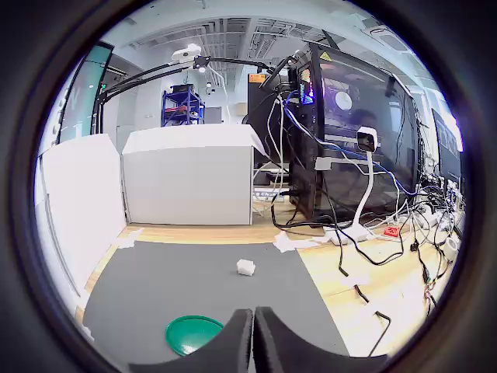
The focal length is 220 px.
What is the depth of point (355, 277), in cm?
31.4
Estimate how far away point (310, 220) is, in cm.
53.8
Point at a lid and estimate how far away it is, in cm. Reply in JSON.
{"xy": [191, 332], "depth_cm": 20.4}
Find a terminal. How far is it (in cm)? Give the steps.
Location: (245, 267)
Endpoints: (236, 266), (255, 269)
Apparent span = √((255 − 236)² + (269 − 266)²) = 19 px
Real span ≈ 3.1 cm
Depth = focal length × real span / apparent span = 220 × 3.1 / 19 = 35.9 cm
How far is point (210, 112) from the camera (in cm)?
497.8
